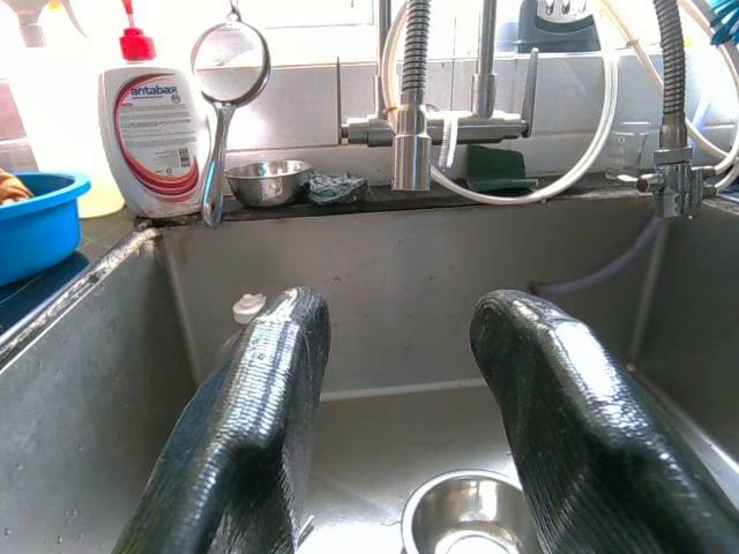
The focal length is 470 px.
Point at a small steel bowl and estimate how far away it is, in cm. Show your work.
Position in the image: (266, 184)
Edges: (232, 188), (307, 179)
Span in pixels = √((307 − 232)² + (188 − 179)²) = 76 px
Actual span ≈ 7.2 cm
Distance from the camera = focal length × actual span / span in pixels = 470 × 7.2 / 76 = 44.5 cm
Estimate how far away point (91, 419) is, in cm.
30.1
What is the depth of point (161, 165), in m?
0.41
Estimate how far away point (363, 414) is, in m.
0.51
